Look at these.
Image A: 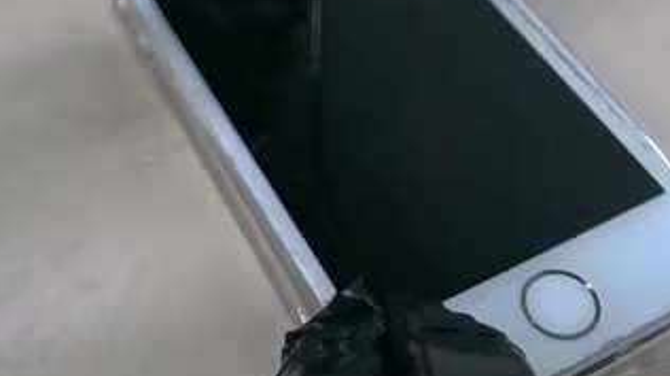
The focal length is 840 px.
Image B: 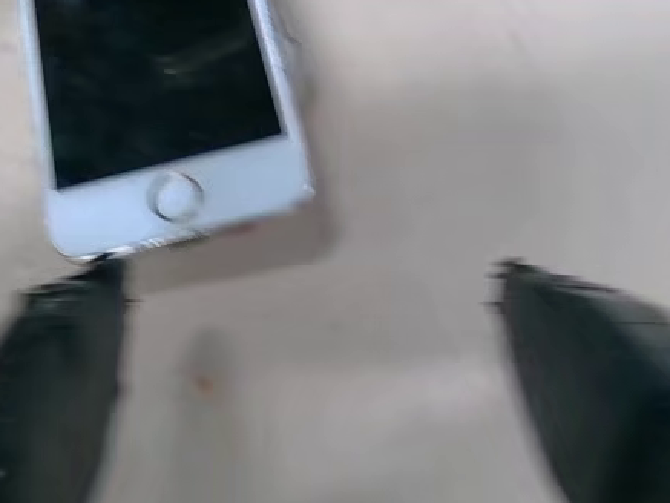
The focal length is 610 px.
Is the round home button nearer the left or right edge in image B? left
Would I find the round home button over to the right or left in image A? right
